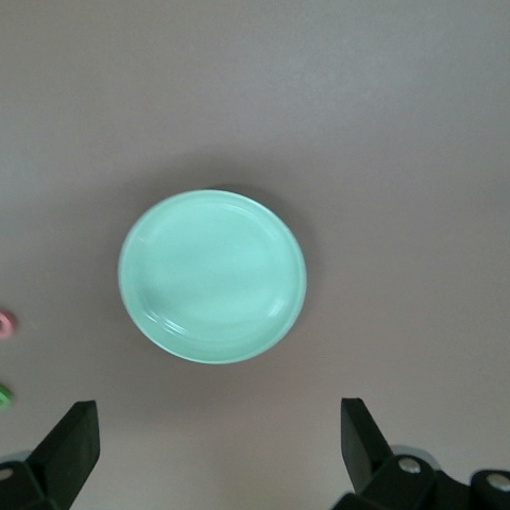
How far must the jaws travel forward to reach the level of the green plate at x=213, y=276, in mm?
Around 301 mm to go.
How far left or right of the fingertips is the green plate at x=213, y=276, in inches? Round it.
It's 1 in left.
